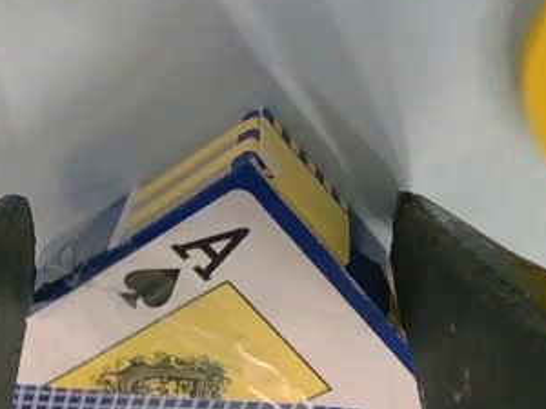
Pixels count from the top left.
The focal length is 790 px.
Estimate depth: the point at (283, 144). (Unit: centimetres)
around 13.8cm

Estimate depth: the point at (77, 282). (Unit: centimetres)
around 13.7cm

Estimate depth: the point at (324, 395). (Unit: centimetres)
around 14.8cm

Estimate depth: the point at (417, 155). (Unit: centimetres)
around 14.4cm

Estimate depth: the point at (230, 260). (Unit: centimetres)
around 13.3cm

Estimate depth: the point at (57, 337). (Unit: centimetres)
around 14.3cm

